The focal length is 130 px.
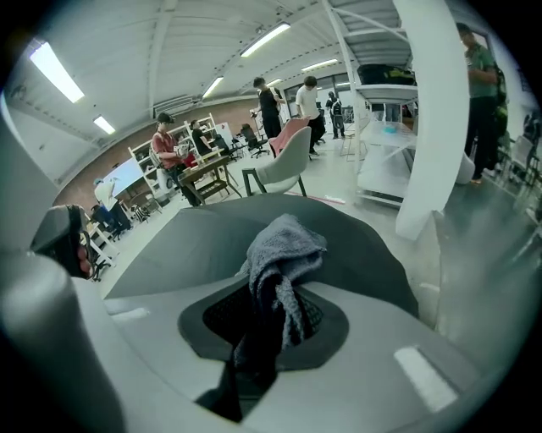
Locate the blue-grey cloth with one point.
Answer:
(284, 249)

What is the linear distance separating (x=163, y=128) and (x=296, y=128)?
79.06 inches

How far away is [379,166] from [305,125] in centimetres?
131.4

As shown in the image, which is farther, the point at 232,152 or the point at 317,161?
the point at 232,152

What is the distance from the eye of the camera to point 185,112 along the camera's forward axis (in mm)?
3422

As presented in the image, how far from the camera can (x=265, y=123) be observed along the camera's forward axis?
2240 mm

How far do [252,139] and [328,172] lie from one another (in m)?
2.88

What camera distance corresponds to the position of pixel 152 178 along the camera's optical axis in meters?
3.33

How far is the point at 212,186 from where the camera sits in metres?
1.76

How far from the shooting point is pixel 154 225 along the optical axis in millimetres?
2182

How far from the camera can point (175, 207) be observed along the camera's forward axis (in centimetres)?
254.2

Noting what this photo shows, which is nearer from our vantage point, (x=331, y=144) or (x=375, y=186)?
(x=375, y=186)

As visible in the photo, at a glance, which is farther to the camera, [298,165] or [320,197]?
[320,197]

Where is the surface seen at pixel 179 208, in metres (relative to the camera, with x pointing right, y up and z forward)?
(-1.876, 0.088, 2.383)

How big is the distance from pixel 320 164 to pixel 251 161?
218.6cm

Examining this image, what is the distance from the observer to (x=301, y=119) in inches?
68.35

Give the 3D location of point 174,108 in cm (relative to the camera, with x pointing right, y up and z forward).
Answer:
(-316.8, 347.4, 295.4)

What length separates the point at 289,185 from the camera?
884 millimetres
